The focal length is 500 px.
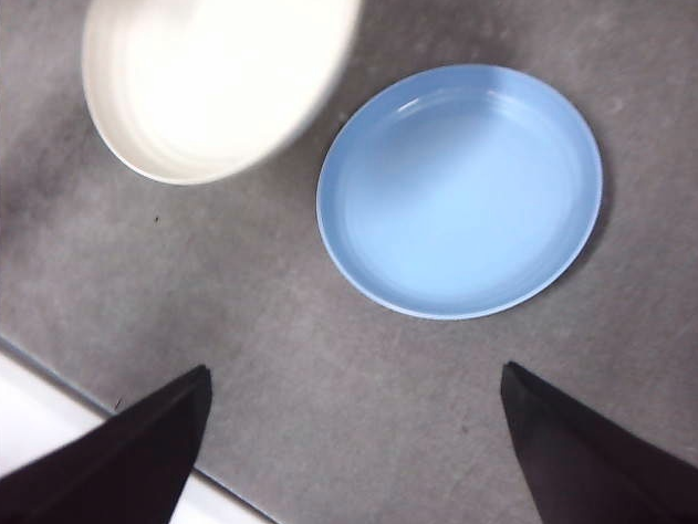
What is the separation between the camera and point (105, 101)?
1.162 feet

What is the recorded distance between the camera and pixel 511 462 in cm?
30.9

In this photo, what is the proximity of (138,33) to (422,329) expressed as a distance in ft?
0.967

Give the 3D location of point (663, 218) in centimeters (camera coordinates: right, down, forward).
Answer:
(21.1, -2.9, 33.4)

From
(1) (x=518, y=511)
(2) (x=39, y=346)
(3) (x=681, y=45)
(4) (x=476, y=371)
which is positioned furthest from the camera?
(2) (x=39, y=346)

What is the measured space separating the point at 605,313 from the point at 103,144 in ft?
1.541

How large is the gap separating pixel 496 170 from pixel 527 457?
0.297m

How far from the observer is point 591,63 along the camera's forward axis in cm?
38.8

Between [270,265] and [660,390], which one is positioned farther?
[270,265]

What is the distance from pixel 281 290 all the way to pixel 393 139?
15.1 centimetres

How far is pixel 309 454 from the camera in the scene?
343mm

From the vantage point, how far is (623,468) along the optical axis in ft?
0.248

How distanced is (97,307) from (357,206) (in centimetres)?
24.1

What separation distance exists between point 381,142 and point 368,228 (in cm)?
7.5

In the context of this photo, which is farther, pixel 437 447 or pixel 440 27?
pixel 440 27

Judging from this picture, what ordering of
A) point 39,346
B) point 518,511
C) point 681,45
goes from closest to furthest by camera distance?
point 518,511 < point 681,45 < point 39,346

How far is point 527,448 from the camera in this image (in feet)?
0.350

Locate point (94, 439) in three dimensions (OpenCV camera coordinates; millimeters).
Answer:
(-44, 31, 87)

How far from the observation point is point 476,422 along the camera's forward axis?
322 mm

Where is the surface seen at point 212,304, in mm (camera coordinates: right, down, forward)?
(-109, 34, 403)

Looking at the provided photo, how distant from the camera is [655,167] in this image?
0.347 meters

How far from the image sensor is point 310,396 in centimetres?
35.7
